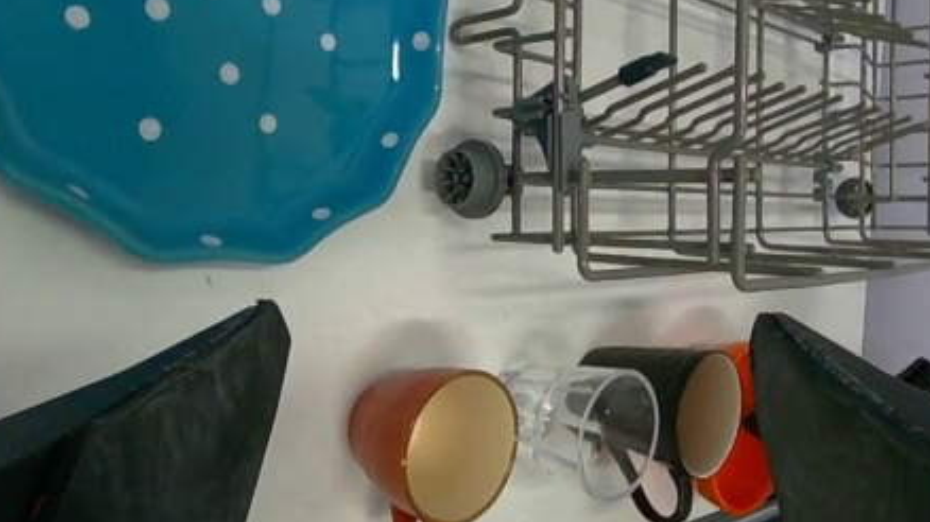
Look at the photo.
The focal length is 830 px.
- Which is closer to the camera if you compare the mug at pixel (429, 431) and the small orange cup at pixel (742, 486)?
- The mug
- How much jaw opening does the mug at pixel (429, 431) require?
- About 6.5 centimetres
- Tell me how far into the scene the small rack wheel at pixel (472, 168) sits, measured from the camera.
- About 37.1 centimetres
- how far between the mug at pixel (429, 431) and the small orange cup at pixel (742, 486)
- About 28.0 centimetres
